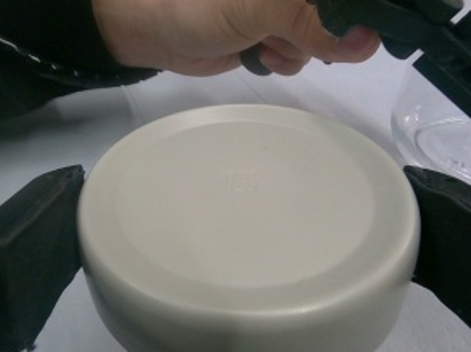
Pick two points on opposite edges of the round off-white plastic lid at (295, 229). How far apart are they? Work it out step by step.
Actual size ≈ 6.9 cm
Edge pixels: (79, 229), (418, 229)
Size in pixels = 418 − 79 = 339 px
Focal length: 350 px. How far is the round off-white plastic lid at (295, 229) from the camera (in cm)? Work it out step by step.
Distance from the camera = focal length × actual size / size in pixels = 350 × 6.9 / 339 = 7.1 cm
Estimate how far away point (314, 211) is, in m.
0.074
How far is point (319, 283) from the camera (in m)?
0.062
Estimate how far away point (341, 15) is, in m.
0.098
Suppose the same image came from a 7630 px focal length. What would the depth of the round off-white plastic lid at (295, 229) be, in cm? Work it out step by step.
Distance from the camera = focal length × actual size / size in pixels = 7630 × 6.9 / 339 = 155.3 cm
